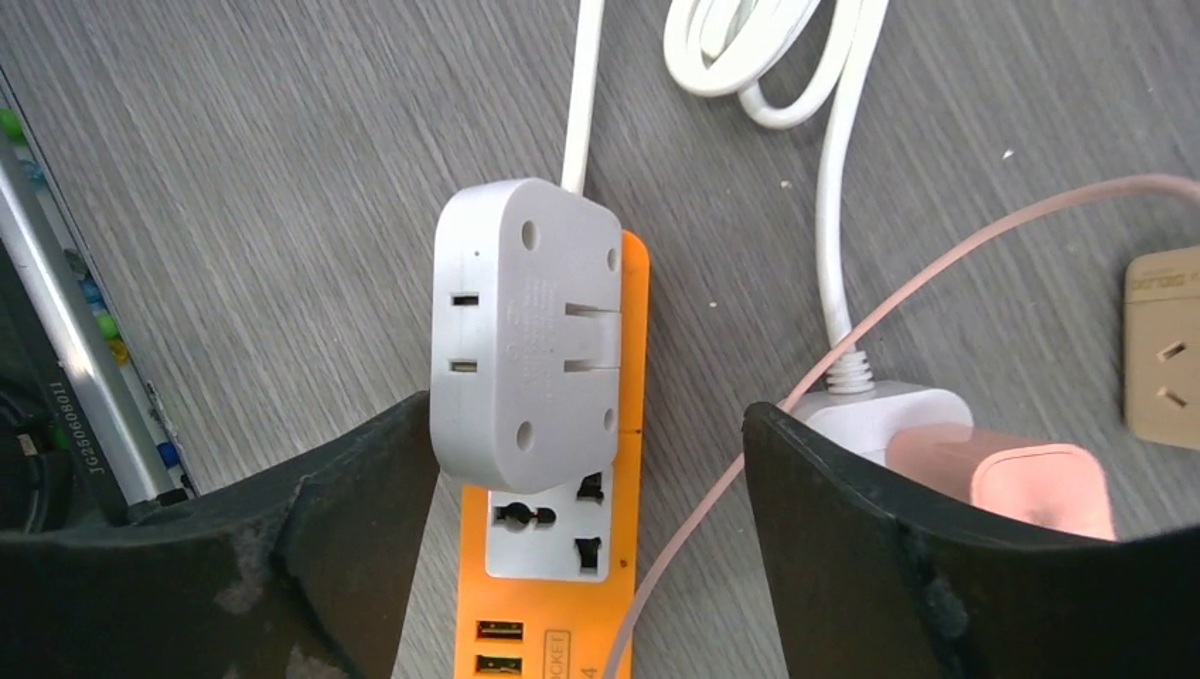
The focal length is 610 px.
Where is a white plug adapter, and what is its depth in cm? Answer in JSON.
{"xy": [527, 241], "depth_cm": 12.5}
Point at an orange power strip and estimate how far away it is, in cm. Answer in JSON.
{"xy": [535, 633], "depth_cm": 16.6}
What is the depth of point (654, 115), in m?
0.199
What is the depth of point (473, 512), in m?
0.168
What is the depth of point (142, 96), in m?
0.202
